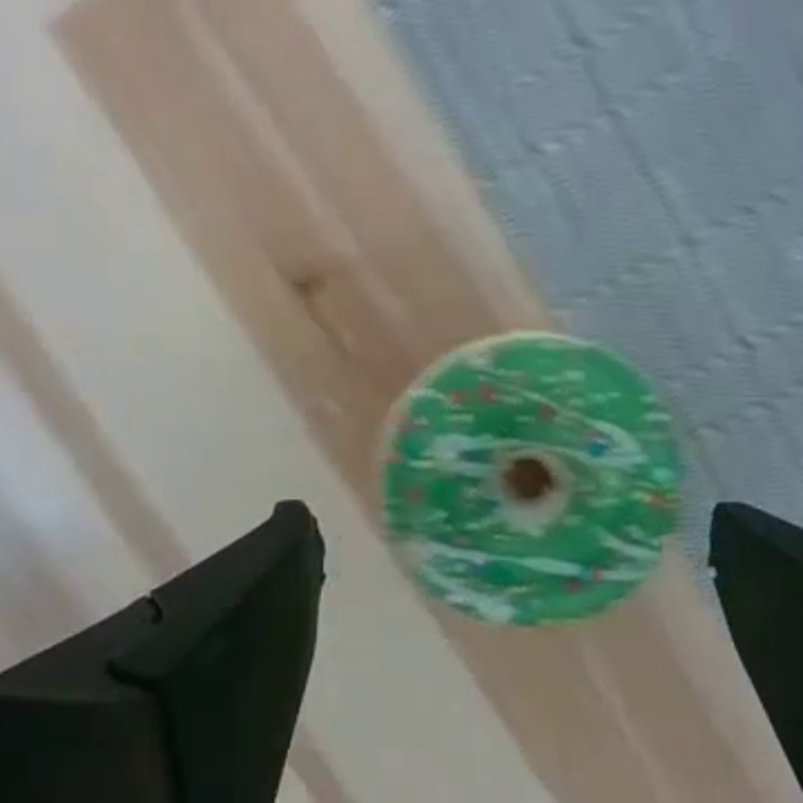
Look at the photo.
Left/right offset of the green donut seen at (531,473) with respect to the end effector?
0.2 cm right
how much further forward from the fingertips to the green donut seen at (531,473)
0.8 cm
